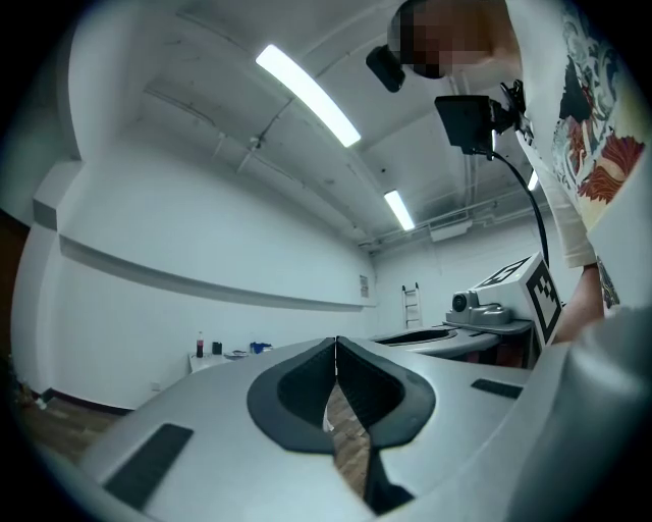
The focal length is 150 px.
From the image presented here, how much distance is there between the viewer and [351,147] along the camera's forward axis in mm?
1867

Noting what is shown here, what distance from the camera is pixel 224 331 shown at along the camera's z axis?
147.4cm

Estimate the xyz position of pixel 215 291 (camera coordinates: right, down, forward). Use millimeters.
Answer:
(-1338, 359, 1529)

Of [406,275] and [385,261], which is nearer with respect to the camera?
[406,275]

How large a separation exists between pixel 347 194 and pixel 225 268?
8.017 feet

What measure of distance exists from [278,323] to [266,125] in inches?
106.55

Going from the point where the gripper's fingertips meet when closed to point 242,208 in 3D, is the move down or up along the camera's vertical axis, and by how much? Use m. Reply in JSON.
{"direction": "up", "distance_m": 0.770}

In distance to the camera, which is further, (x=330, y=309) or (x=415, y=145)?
(x=330, y=309)

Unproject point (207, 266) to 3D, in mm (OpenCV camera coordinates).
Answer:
(-1332, 69, 1403)

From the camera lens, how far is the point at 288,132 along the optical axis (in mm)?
1724

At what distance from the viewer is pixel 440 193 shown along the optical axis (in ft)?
9.106

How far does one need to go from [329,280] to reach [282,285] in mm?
1057

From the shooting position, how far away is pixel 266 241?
2088 millimetres

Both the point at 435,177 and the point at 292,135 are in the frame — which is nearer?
the point at 292,135

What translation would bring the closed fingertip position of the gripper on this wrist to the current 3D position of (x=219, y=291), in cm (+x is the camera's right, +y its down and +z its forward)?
(-131.5, 31.0, 145.5)

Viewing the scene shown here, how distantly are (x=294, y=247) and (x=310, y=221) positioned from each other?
726 mm

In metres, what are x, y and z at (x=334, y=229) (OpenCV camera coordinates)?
(0.089, -0.703, 3.520)

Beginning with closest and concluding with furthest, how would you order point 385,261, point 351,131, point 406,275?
point 351,131
point 406,275
point 385,261

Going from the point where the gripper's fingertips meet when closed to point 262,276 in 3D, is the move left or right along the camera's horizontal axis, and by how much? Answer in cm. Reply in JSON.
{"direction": "left", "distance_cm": 90.0}

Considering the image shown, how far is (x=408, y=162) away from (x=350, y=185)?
3.561ft

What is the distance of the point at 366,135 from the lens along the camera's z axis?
1851 mm

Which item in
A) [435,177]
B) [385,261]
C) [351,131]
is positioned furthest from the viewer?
[385,261]

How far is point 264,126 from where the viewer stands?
1.551m

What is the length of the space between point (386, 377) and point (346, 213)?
3249 millimetres

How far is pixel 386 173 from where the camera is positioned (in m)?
2.470

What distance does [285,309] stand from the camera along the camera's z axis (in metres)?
2.202

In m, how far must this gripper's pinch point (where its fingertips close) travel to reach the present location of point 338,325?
3.141
